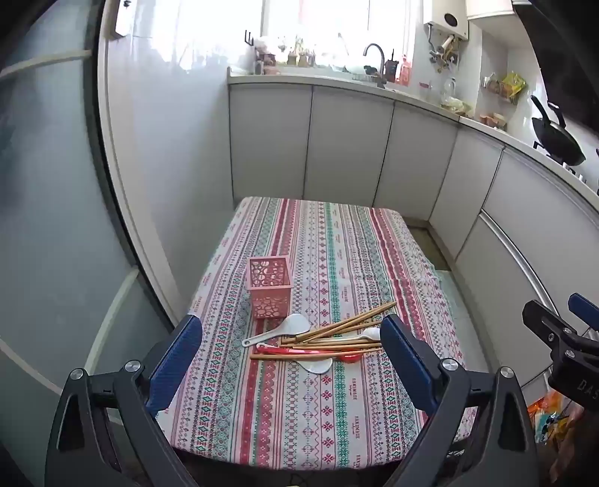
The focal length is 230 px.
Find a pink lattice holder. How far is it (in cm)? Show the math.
Position in the image: (269, 274)
Edges: (267, 256), (271, 317)
Apparent span = sqrt((271 - 267)**2 + (317 - 256)**2) = 61 px
Actual span ~ 11.8 cm
Depth = focal length * actual span / apparent span = 230 * 11.8 / 61 = 44.5 cm
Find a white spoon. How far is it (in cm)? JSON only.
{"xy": [296, 323], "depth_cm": 42.8}
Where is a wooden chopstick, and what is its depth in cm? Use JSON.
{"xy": [358, 352], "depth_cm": 37.6}
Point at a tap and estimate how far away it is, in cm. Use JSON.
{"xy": [381, 81], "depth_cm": 106.8}
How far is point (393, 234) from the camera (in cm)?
69.3
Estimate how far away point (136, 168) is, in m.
0.290
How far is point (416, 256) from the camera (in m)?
0.618
